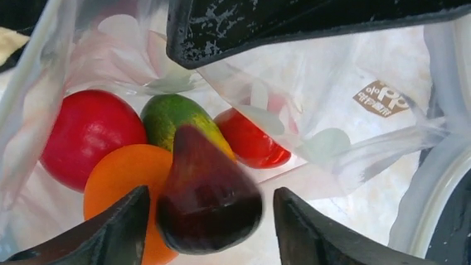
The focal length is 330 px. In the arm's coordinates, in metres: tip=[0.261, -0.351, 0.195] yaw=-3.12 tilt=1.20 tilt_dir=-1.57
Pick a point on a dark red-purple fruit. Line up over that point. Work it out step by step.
Dark red-purple fruit: at (210, 204)
Where the gripper would land: (212, 196)
Gap right in the image ~ -0.001 m
Gap up in the image ~ -0.010 m
Image right, in the arm's axes = (cos(yaw), sin(yaw)) = (cos(-3.12), sin(-3.12)) = (-1.000, -0.022)
Image up, in the arm's axes = (-sin(yaw), cos(yaw)) = (0.022, -1.000)
Move = gap right * image right + gap up * image up = -0.001 * (-1.000, -0.022) + (-0.010) * (0.022, -1.000) = (0.001, 0.010) m
New position = tip + move = (0.261, -0.351) + (0.001, 0.010) = (0.262, -0.341) m
Distance to move = sqrt(0.001**2 + 0.010**2) = 0.010 m
Already lined up (within 0.02 m)? 0.010 < 0.02, so yes
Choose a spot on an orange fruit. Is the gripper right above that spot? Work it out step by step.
Orange fruit: at (134, 166)
Where the gripper would land: (212, 196)
Gap right in the image ~ -0.042 m
Gap up in the image ~ 0.023 m
Image right, in the arm's axes = (cos(yaw), sin(yaw)) = (cos(-3.12), sin(-3.12)) = (-1.000, -0.022)
Image up, in the arm's axes = (-sin(yaw), cos(yaw)) = (0.022, -1.000)
Move = gap right * image right + gap up * image up = -0.042 * (-1.000, -0.022) + 0.023 * (0.022, -1.000) = (0.043, -0.022) m
New position = tip + move = (0.261, -0.351) + (0.043, -0.022) = (0.304, -0.373) m
Distance to move = sqrt(0.043**2 + (-0.022)**2) = 0.048 m
Lined up (within 0.02 m)? 0.048 >= 0.02, so no
